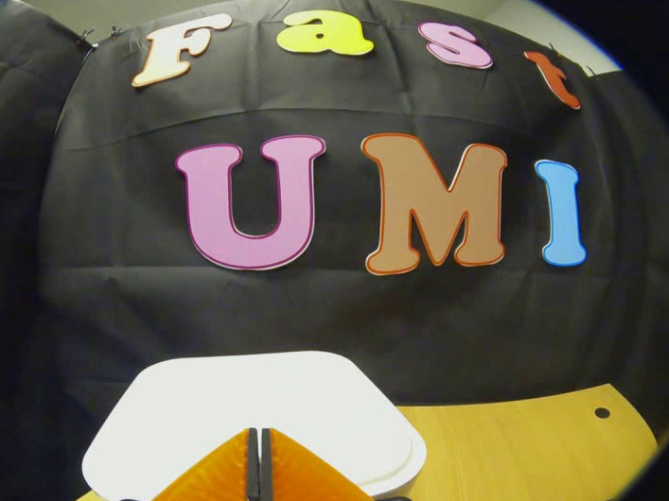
Prompt: depth of the spot at 385,356
Use a full sentence.
Response: The camera depth at the spot at 385,356 is 61.1 cm.

Prompt: Camera distance of the spot at 378,146? Use a full sentence.
Response: Relative to the camera, the spot at 378,146 sits at a depth of 52.6 cm.

Prompt: distance from camera to the spot at 65,117? Use a full sentence.
Response: The depth of the spot at 65,117 is 52.6 cm.

Prompt: what is distance of the spot at 199,179 to the camera
Use a full sentence.
Response: The estimated depth of the spot at 199,179 from the camera is 56.9 cm.

Prompt: Find the distance between the spot at 364,233 and the camera. Use a full sentence.
Response: Judging by eye, the spot at 364,233 is 58.2 cm from the camera.

